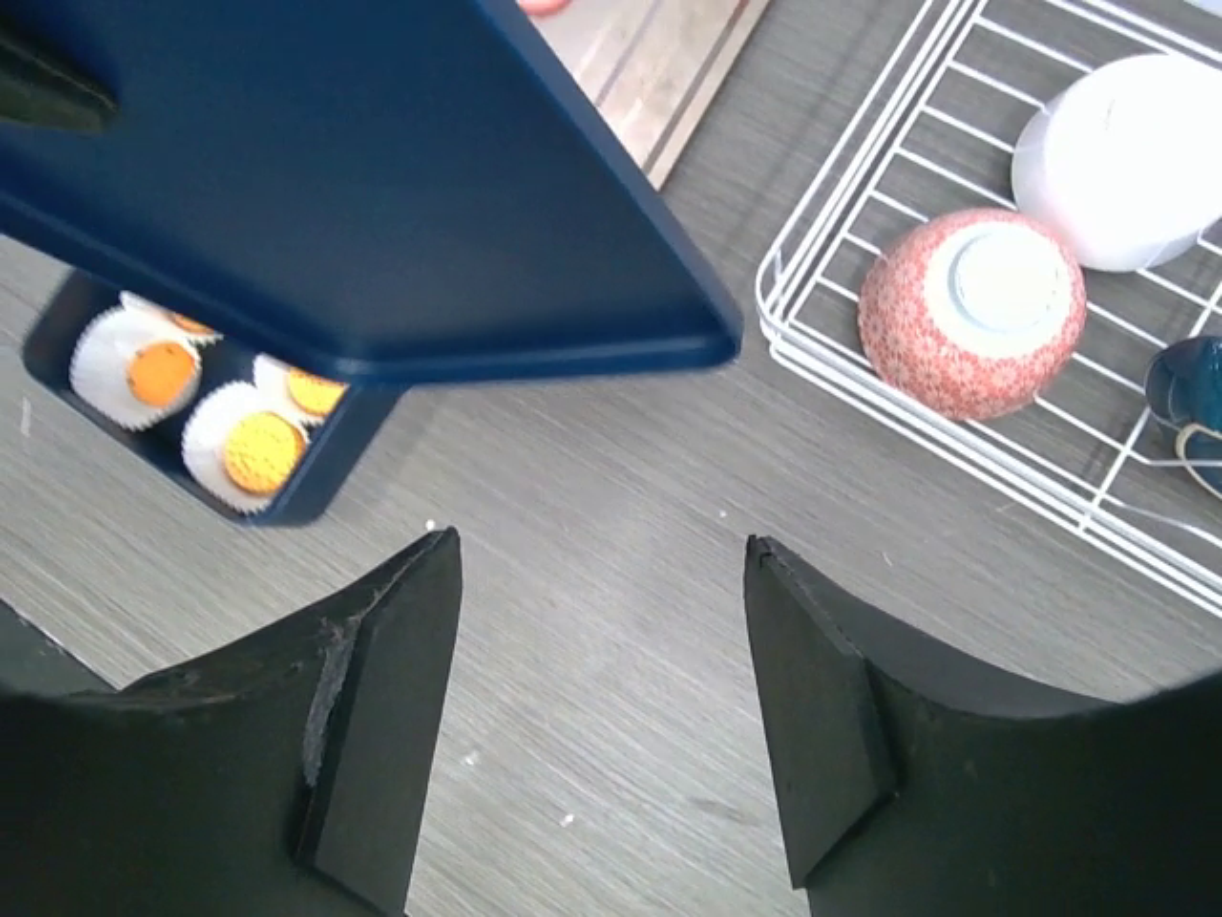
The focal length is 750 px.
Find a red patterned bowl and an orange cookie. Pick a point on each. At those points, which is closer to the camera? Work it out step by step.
Red patterned bowl: at (974, 306), depth ≈ 35.7 cm
Orange cookie: at (264, 447), depth ≈ 44.6 cm
Compare the depths: 35.7 < 44.6
Closer to the camera: red patterned bowl
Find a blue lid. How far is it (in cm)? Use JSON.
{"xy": [379, 190], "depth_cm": 17.6}
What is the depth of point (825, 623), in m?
0.093
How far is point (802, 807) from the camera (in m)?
0.101
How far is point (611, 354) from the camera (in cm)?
24.1
